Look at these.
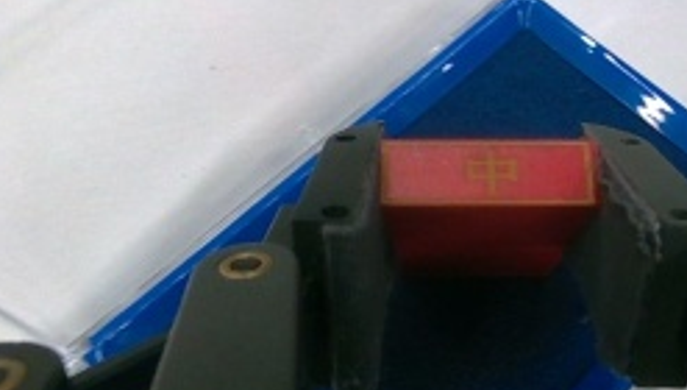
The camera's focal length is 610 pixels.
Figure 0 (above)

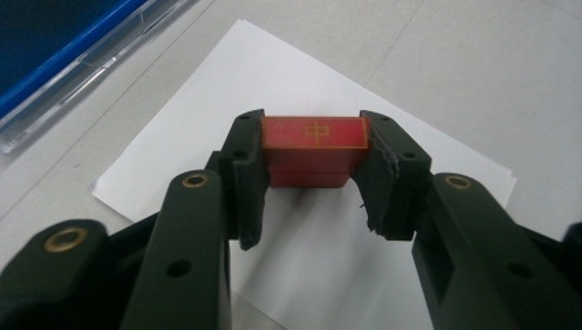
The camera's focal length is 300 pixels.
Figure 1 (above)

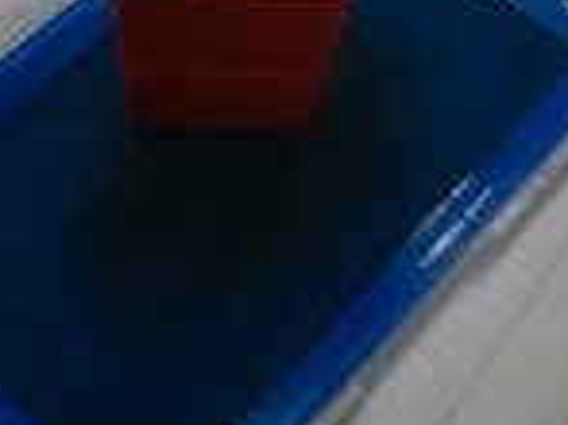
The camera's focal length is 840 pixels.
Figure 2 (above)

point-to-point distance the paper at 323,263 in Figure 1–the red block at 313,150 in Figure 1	6 centimetres
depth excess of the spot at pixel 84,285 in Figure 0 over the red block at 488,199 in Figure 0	7 centimetres
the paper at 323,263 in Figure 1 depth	12 centimetres
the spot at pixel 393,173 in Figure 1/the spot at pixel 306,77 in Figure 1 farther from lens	the spot at pixel 306,77 in Figure 1
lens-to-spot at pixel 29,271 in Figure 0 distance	16 centimetres
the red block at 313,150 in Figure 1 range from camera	8 centimetres
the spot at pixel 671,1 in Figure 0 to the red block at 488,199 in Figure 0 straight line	12 centimetres
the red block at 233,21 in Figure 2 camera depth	12 centimetres
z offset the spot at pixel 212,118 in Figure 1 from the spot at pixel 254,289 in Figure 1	2 centimetres
